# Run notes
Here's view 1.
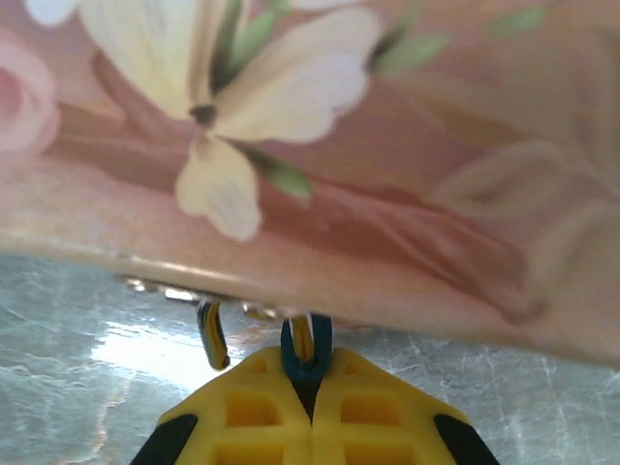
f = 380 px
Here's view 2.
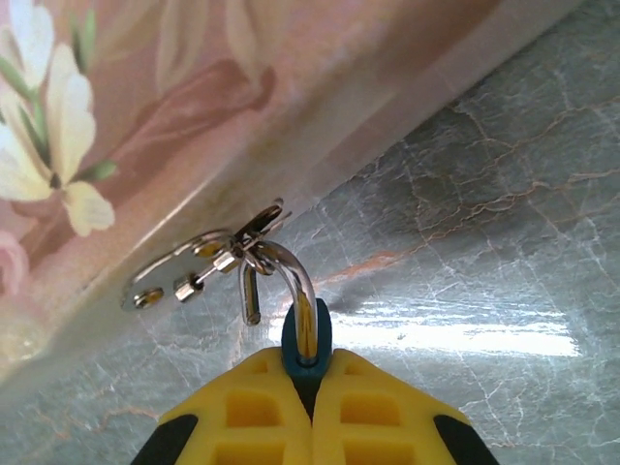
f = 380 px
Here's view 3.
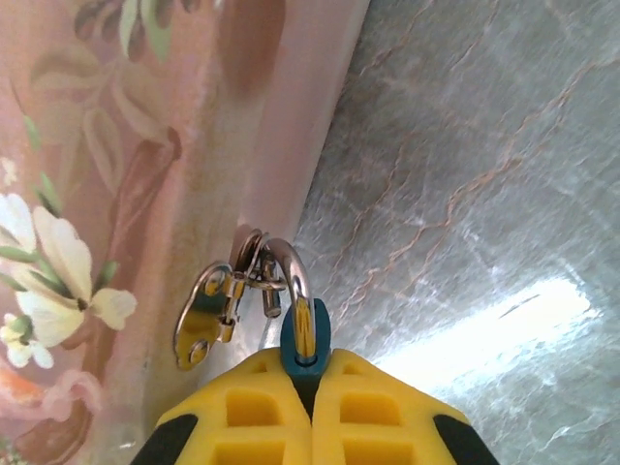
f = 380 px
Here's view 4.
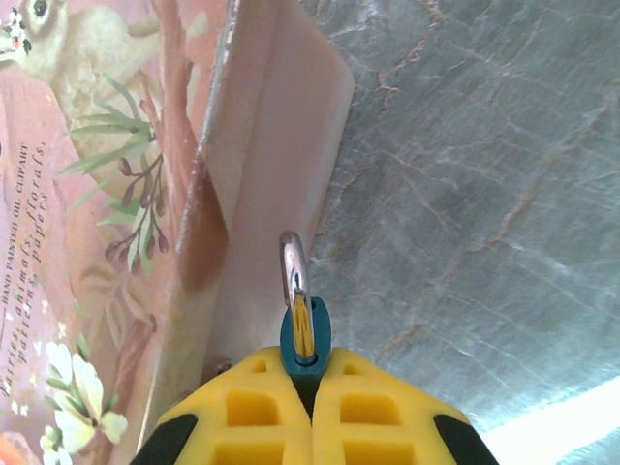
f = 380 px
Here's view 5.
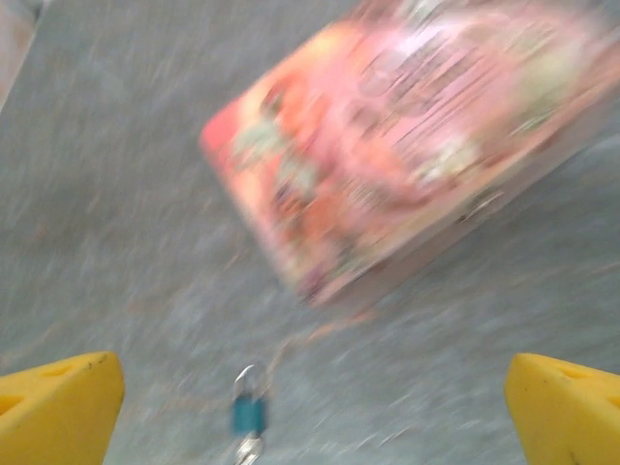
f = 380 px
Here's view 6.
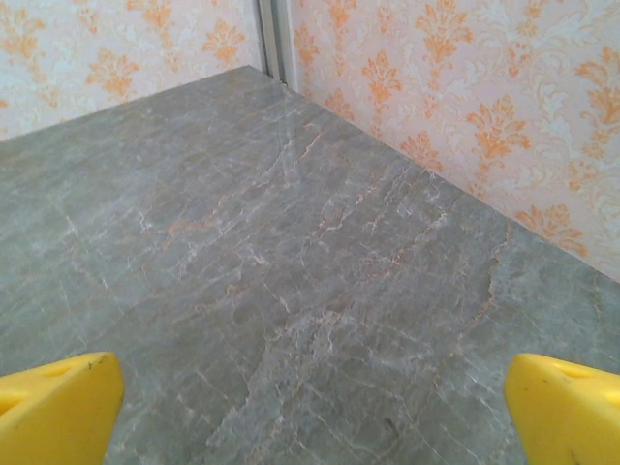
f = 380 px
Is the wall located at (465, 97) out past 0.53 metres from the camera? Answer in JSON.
{"estimate": false}
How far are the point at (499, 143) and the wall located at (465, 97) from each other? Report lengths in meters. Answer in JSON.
{"estimate_m": 0.049}
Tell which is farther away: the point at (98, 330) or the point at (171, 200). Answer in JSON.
{"estimate": "point at (171, 200)"}
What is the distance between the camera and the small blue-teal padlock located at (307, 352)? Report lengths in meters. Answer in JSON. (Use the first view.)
{"estimate_m": 0.080}
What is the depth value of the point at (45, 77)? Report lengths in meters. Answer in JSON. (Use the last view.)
{"estimate_m": 0.408}
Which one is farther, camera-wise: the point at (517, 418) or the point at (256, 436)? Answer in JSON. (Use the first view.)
{"estimate": "point at (517, 418)"}
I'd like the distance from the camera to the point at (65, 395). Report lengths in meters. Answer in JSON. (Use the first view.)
{"estimate_m": 0.128}
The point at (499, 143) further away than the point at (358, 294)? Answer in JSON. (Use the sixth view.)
{"estimate": true}
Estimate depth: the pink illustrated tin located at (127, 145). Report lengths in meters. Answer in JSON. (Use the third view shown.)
{"estimate_m": 0.057}
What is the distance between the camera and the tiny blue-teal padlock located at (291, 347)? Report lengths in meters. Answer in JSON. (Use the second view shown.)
{"estimate_m": 0.082}
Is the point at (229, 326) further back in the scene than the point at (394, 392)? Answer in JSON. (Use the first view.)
{"estimate": true}
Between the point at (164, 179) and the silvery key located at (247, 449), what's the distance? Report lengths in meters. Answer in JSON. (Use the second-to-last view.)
{"estimate_m": 0.278}
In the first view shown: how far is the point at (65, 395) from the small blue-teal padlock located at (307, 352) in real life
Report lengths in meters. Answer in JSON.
{"estimate_m": 0.102}
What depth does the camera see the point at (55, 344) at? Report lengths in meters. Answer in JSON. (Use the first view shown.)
{"estimate_m": 0.127}
